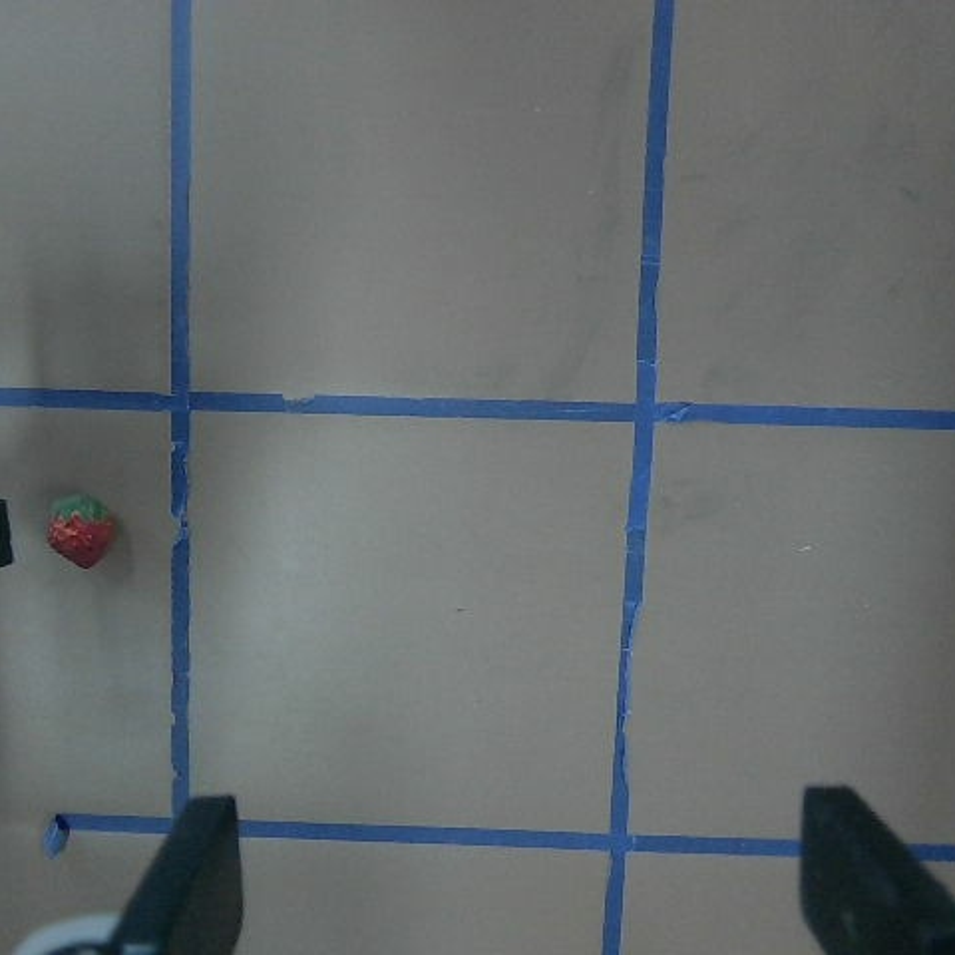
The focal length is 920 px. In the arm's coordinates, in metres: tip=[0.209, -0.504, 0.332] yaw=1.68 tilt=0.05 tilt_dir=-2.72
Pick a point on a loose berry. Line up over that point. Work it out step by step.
Loose berry: at (84, 530)
Where the gripper would land: (484, 554)
Gap right in the image ≈ -0.201 m
Gap up in the image ≈ 0.020 m
Image right, in the arm's axes = (cos(yaw), sin(yaw)) = (cos(1.68), sin(1.68)) = (-0.109, 0.994)
Image up, in the arm's axes = (-sin(yaw), cos(yaw)) = (-0.994, -0.109)
Move = gap right * image right + gap up * image up = -0.201 * (-0.109, 0.994) + 0.020 * (-0.994, -0.109) = (0.002, -0.202) m
Target = tip + move = (0.209, -0.504) + (0.002, -0.202) = (0.211, -0.706) m
Length of the move = sqrt(0.002^2 + (-0.202)^2) = 0.202 m
Lined up before the move (within 0.02 m)? 0.202 >= 0.02, so no
